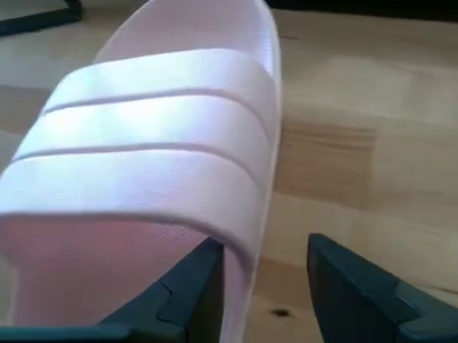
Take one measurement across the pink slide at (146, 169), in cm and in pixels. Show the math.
Physical size: about 8.4 cm
Edges: (21, 146), (269, 193)
Apparent size = sqrt((269 - 21)^2 + (193 - 146)^2) = 252 px
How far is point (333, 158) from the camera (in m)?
0.160
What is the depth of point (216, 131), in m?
0.111
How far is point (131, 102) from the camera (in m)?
0.122
